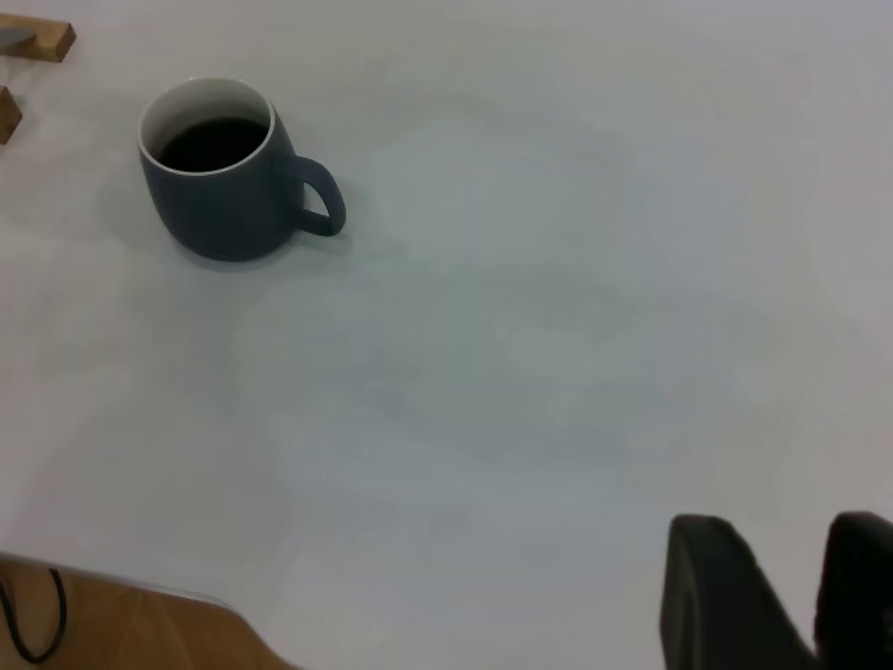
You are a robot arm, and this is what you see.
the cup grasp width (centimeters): 9
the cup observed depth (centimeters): 52
